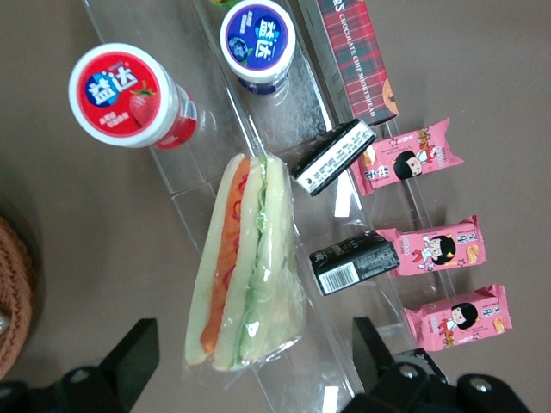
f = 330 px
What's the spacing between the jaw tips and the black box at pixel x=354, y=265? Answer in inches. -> 6.0
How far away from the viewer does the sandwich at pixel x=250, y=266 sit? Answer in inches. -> 7.9
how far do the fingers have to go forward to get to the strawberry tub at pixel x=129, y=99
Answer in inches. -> 1.4
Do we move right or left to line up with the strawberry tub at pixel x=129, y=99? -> left
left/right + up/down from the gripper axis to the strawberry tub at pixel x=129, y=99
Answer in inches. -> left by 2.8, then up by 4.2
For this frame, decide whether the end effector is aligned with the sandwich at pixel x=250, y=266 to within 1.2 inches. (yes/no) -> yes
